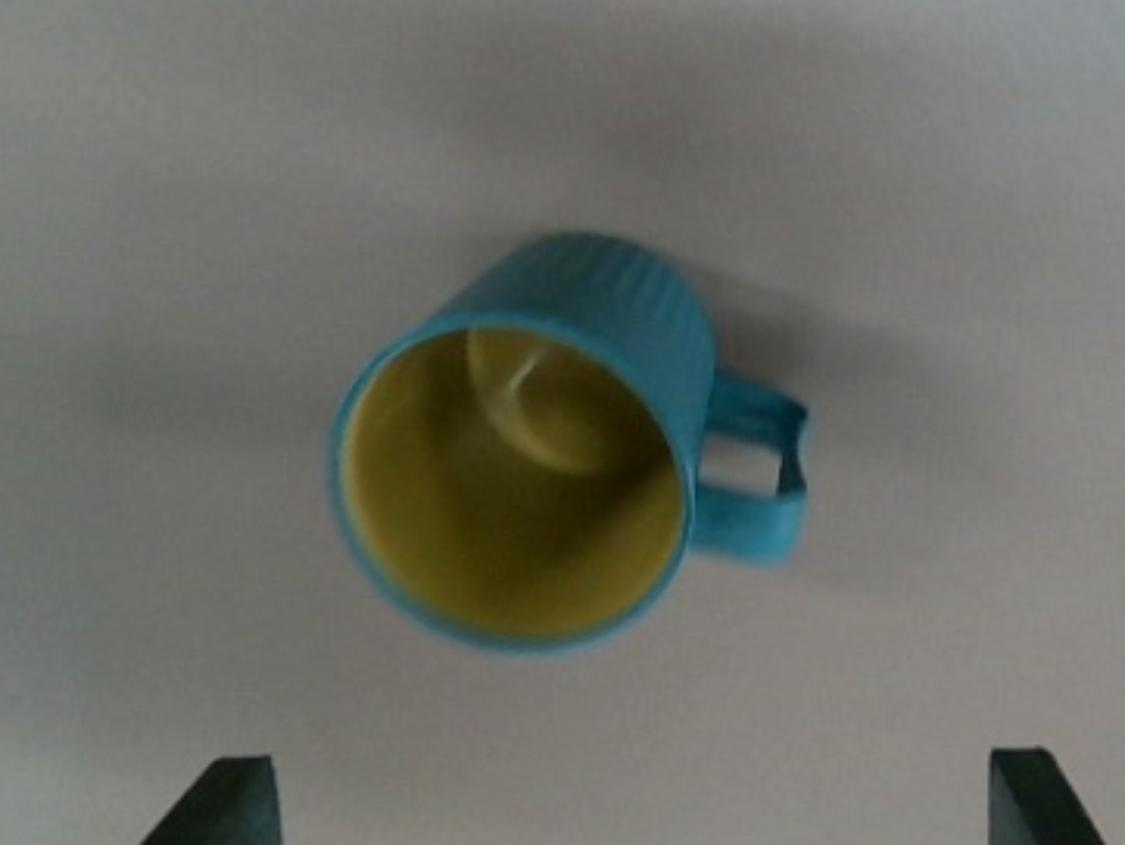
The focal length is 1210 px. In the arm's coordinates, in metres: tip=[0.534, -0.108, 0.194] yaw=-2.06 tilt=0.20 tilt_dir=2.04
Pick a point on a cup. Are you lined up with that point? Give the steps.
Cup: at (525, 500)
Spot straight below the gripper: (751, 350)
Error right in the image ~ -0.063 m
Error up in the image ~ -0.038 m
Image right, in the arm's axes = (cos(yaw), sin(yaw)) = (cos(-2.06), sin(-2.06)) = (-0.470, -0.883)
Image up, in the arm's axes = (-sin(yaw), cos(yaw)) = (0.883, -0.470)
Move = error right * image right + error up * image up = -0.063 * (-0.470, -0.883) + (-0.038) * (0.883, -0.470) = (-0.004, 0.073) m
Goal = tip + move = (0.534, -0.108) + (-0.004, 0.073) = (0.530, -0.035) m
Distance to move = sqrt((-0.004)**2 + 0.073**2) = 0.073 m
Lined up (within 0.02 m)? 0.073 >= 0.02, so no
